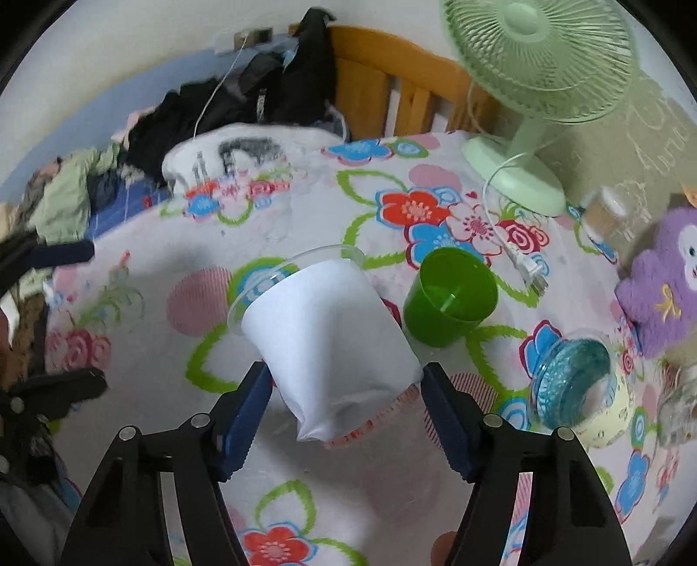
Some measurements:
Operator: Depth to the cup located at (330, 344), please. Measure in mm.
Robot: About 97 millimeters.
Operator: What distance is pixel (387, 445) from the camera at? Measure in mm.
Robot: 140 millimeters, roughly.
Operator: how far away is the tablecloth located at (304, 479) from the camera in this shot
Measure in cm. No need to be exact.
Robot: 13 centimeters, roughly.
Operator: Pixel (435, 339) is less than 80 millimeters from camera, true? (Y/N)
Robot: N.
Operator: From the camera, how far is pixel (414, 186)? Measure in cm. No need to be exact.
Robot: Around 26 centimeters.
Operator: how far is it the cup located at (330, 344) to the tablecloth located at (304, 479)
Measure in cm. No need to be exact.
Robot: They're about 9 centimeters apart.
